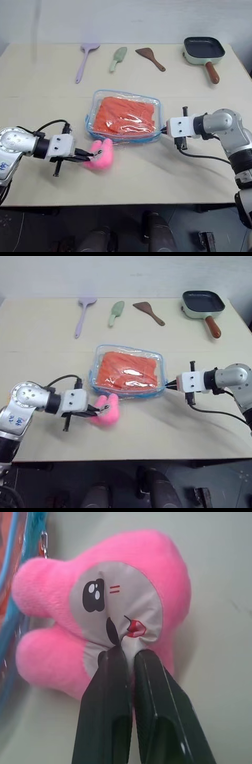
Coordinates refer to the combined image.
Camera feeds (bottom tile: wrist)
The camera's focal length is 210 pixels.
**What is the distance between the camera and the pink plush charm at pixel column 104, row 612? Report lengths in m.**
0.09 m

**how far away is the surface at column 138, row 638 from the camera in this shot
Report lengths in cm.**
9 cm

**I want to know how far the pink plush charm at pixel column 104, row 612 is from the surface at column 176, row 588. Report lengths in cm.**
3 cm

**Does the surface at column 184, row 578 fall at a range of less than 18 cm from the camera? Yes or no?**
yes

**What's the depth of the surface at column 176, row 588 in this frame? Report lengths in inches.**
4 in

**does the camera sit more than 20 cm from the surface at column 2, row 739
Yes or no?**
no

